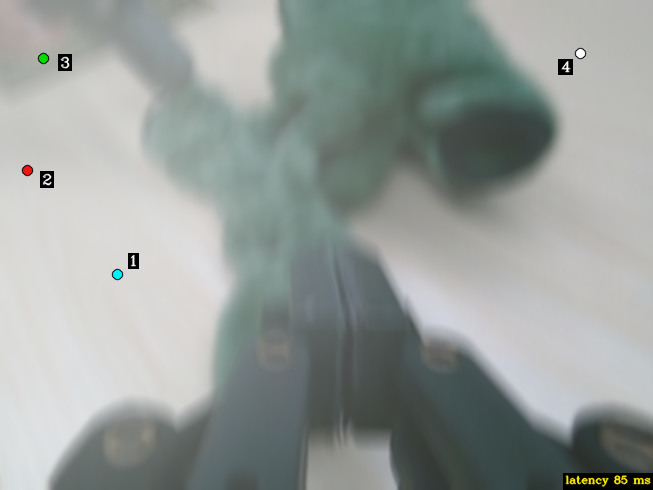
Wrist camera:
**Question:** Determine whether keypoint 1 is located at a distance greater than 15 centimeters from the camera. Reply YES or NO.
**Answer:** YES

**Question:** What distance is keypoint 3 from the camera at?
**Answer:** roughly 33.9 centimeters

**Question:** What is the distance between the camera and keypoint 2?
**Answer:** roughly 27.4 centimeters

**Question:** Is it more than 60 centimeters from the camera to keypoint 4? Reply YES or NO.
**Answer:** NO

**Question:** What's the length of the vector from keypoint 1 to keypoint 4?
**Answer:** roughly 31.8 centimeters

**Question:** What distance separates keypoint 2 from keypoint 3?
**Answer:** roughly 12.6 centimeters

